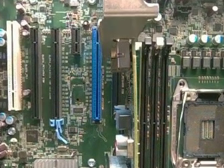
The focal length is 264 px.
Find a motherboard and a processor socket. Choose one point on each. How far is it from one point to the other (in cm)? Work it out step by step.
Motherboard: pixel (61, 149), depth ≈ 27.2 cm
Processor socket: pixel (206, 127), depth ≈ 27.4 cm
Gap across the image ≈ 15.3 cm
Depth gap = 27.4 - 27.2 = 0.2 cm
Distance = √(gap across the image² + depth gap²) = √(15.3² + 0.2²) = 15.3 cm
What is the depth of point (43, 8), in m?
0.261
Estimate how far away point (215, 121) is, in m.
0.273
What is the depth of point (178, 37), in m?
0.267
